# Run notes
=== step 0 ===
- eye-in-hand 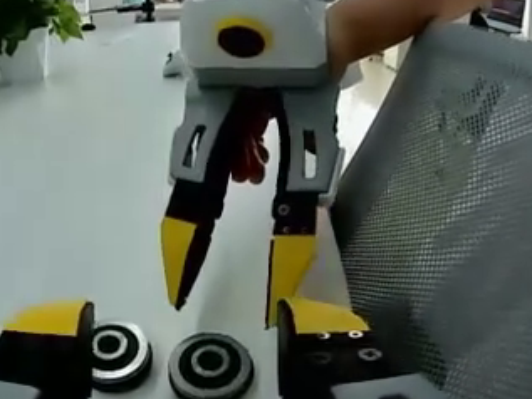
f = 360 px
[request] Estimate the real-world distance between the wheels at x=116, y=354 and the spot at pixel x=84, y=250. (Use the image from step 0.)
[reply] 118mm
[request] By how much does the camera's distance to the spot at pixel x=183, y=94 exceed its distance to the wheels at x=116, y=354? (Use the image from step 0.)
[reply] 419mm
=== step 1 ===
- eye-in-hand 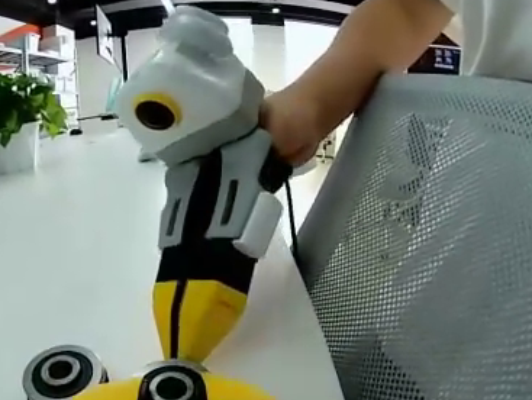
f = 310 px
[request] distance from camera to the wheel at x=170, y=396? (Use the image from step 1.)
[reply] 103mm
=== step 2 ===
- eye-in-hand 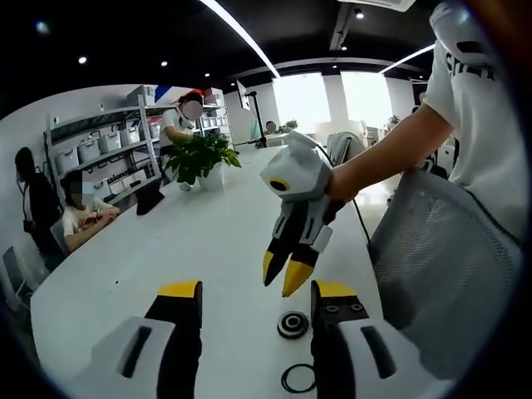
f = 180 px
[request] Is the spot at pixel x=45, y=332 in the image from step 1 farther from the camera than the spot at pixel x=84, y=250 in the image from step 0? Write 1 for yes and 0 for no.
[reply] 0
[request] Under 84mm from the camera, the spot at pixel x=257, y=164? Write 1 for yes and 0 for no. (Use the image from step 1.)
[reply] 0
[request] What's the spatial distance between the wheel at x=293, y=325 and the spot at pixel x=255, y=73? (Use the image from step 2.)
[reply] 5913mm
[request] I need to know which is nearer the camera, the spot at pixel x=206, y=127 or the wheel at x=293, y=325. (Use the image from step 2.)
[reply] The wheel at x=293, y=325
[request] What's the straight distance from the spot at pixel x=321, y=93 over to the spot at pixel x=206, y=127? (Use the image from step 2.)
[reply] 3578mm
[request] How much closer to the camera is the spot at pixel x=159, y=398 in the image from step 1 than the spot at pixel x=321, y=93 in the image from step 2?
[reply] 4359mm
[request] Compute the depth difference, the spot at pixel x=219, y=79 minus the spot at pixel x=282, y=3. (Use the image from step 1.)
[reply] -4473mm
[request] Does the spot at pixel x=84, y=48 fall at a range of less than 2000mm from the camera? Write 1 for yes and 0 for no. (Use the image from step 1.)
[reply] 0
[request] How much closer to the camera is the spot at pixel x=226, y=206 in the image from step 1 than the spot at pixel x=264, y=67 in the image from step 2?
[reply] 3692mm
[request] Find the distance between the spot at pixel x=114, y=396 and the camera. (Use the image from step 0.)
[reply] 158mm
